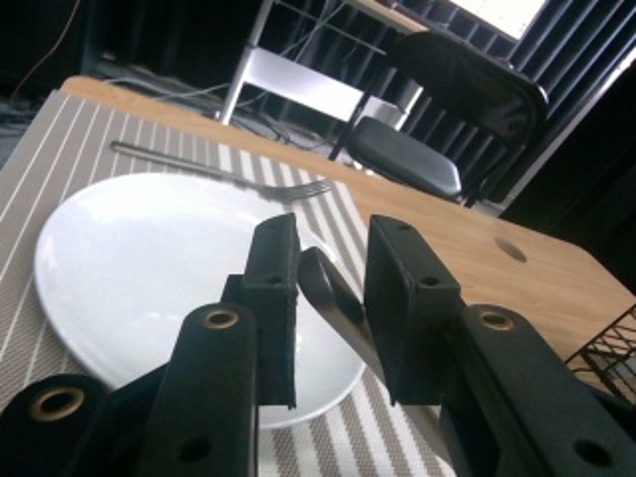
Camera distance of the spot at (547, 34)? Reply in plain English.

That's 209.6 cm.

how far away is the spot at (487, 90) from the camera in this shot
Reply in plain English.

It's roughly 104.4 cm from the lens.

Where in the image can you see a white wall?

There isn't a white wall in this view.

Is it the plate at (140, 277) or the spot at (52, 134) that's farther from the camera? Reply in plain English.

The spot at (52, 134), I'd say.

